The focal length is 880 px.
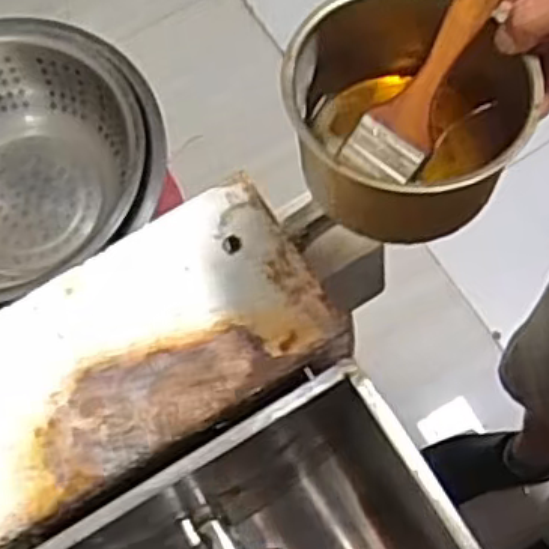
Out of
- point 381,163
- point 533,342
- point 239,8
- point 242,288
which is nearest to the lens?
point 381,163

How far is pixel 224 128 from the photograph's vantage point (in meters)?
1.591

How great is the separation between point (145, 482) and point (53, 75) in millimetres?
608

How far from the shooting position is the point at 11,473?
606 mm

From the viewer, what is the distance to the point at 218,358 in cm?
61.3

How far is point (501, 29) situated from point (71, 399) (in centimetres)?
36.9

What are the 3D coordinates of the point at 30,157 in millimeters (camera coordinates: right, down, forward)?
(-288, -138, 1070)

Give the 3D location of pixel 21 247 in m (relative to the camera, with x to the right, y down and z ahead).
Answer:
(-0.286, -0.030, 1.021)

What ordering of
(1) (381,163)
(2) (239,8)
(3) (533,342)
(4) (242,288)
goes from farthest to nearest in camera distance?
(2) (239,8)
(3) (533,342)
(4) (242,288)
(1) (381,163)

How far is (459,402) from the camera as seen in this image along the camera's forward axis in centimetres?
141.4

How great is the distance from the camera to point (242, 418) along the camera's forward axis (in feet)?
1.970

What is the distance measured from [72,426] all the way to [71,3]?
1.201 meters

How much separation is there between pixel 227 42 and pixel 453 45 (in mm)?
1242

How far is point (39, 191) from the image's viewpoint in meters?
1.045

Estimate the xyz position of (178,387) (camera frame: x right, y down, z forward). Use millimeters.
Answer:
(-66, 79, 610)

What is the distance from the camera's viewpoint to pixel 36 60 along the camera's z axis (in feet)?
3.430

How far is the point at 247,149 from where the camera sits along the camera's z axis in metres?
1.580

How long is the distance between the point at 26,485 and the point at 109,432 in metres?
0.064

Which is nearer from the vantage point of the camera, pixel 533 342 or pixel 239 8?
pixel 533 342

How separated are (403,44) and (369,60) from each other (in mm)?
23

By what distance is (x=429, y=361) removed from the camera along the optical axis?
140.0cm

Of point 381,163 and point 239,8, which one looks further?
point 239,8
